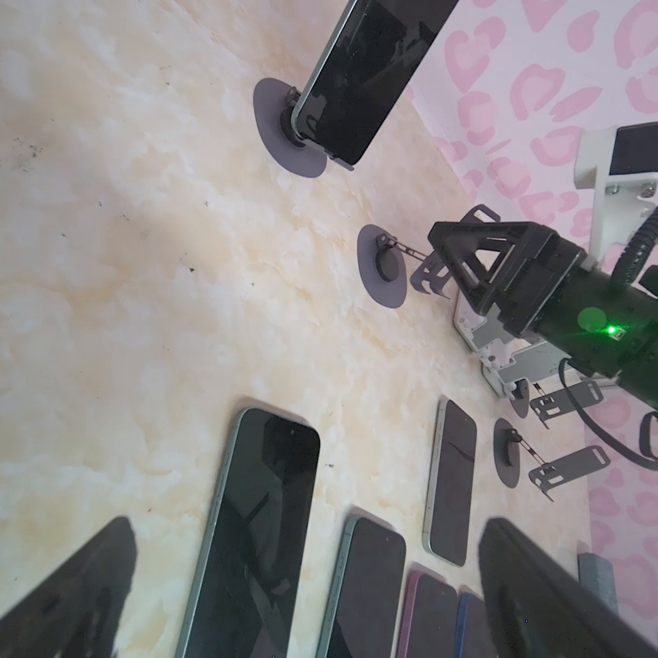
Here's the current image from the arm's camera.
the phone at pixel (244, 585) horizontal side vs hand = left
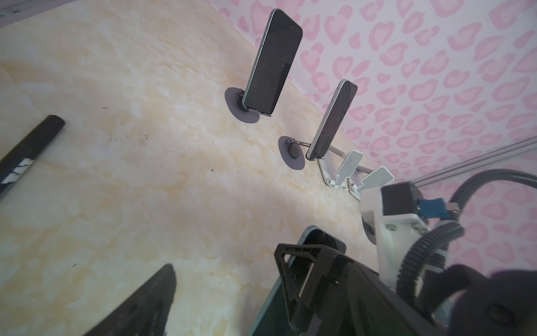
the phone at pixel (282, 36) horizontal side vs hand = right
